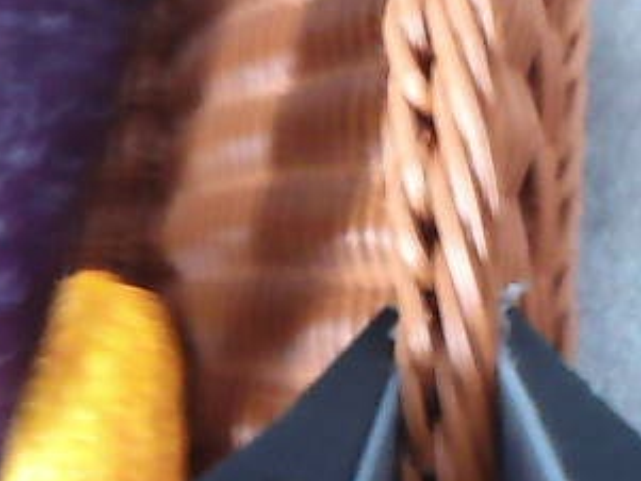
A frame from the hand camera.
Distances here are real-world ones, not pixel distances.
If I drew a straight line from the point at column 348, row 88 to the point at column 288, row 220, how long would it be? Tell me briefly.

Estimated: 35 millimetres.

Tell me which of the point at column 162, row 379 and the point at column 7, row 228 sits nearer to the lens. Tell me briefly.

Should be the point at column 7, row 228.

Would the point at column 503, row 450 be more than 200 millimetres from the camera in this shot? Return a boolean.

False

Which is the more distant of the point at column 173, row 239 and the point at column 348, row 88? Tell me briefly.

The point at column 173, row 239 is further.

